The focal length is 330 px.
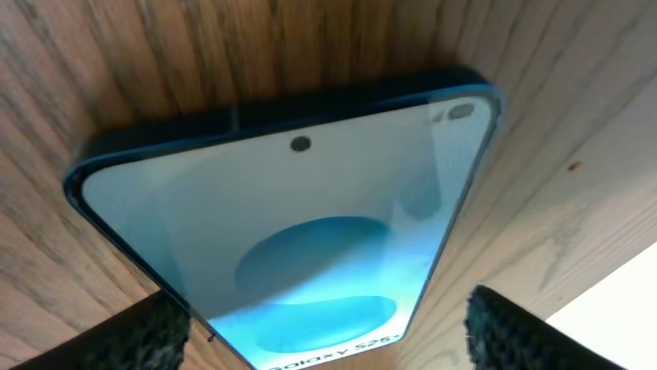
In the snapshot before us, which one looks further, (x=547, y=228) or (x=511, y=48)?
(x=547, y=228)

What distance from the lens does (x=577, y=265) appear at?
0.614 feet

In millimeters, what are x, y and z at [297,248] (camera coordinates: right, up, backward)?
(-8, -15, -79)

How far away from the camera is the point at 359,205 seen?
0.235ft

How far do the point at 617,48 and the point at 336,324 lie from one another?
113 mm

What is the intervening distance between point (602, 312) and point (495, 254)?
0.601 ft

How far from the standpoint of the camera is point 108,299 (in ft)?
0.293

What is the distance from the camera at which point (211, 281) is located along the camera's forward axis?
0.265 ft

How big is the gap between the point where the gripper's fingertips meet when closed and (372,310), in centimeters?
3.3

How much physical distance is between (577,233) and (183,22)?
170 mm

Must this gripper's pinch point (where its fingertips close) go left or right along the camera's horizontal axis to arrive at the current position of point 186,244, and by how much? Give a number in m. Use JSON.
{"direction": "left", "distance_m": 0.029}

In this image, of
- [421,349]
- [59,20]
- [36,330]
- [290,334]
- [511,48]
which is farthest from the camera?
[421,349]

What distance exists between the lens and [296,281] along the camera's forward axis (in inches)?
3.57

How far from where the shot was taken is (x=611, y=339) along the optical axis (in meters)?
0.243

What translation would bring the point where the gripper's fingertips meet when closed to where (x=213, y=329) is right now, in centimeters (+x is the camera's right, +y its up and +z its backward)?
(-3.6, -1.1, -0.7)

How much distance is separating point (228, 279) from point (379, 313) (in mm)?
67

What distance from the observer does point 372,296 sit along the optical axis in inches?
4.39

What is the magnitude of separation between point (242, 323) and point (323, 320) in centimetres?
2.9

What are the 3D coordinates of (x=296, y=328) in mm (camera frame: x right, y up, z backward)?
(-12, -51, -118)

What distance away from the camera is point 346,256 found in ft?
0.285

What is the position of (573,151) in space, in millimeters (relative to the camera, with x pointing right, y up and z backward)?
(68, 10, -93)

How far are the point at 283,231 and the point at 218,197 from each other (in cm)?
1.8

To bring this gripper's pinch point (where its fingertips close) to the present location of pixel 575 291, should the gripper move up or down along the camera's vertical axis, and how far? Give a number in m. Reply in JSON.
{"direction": "down", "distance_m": 0.042}

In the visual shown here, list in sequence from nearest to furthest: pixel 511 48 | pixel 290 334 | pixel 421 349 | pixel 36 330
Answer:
pixel 511 48 → pixel 36 330 → pixel 290 334 → pixel 421 349

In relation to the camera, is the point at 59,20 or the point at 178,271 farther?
the point at 178,271

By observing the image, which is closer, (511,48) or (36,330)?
(511,48)

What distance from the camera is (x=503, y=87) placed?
6.8cm
